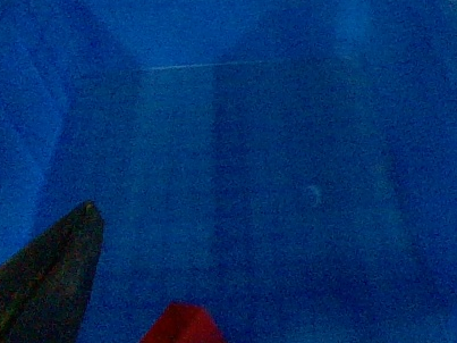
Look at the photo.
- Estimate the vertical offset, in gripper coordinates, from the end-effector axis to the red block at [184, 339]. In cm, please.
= down 15.6
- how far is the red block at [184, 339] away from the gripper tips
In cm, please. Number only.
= 17.7
